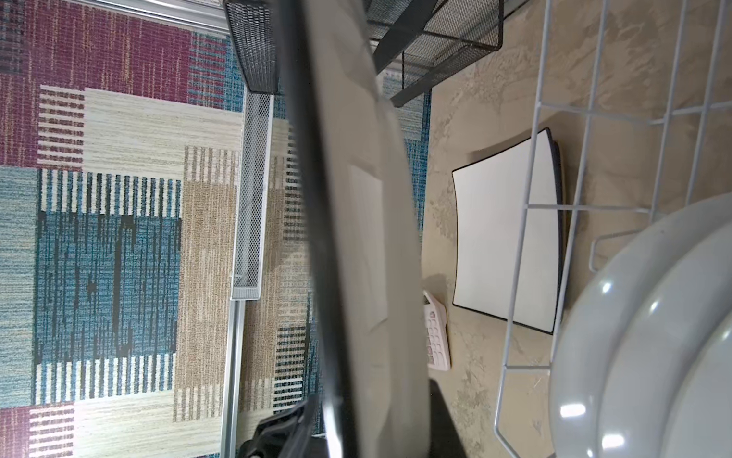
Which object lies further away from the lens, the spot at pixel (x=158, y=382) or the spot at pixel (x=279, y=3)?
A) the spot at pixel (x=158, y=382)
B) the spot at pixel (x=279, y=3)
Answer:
A) the spot at pixel (x=158, y=382)
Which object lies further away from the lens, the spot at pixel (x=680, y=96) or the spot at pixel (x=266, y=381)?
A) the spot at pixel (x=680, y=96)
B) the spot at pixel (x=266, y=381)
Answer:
B) the spot at pixel (x=266, y=381)
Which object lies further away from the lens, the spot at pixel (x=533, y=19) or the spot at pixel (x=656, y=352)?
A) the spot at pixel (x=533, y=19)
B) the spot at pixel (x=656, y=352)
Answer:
A) the spot at pixel (x=533, y=19)
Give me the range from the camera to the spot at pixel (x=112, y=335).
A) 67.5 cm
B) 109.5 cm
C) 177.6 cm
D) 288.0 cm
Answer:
A) 67.5 cm
